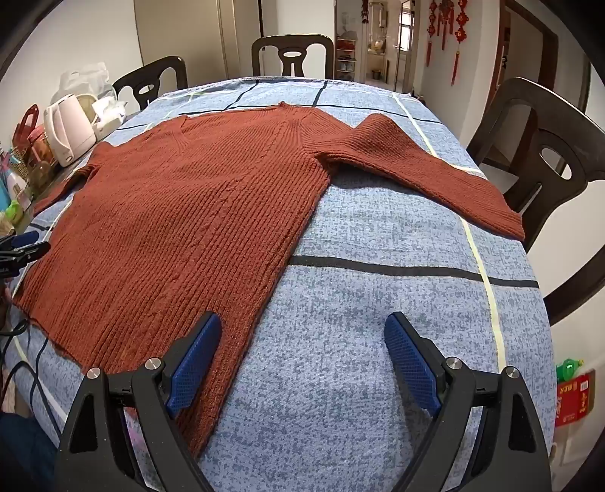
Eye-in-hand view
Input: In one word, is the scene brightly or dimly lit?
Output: Brightly
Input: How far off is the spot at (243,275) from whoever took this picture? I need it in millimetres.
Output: 127
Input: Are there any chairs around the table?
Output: Yes, dark chairs stand around the table.
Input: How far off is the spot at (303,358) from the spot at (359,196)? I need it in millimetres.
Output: 123
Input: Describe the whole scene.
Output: A rust-coloured knitted garment is spread out on a table with a blue patterned cloth, and two black gripper arms with blue pads reach in from the bottom edge. Dark chairs surround the table, and a pale kettle and other household items sit at the left. Red decorations hang on the wall in the background.
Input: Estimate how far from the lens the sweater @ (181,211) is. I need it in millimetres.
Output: 156
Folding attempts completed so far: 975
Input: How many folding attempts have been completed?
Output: 975 folding attempts
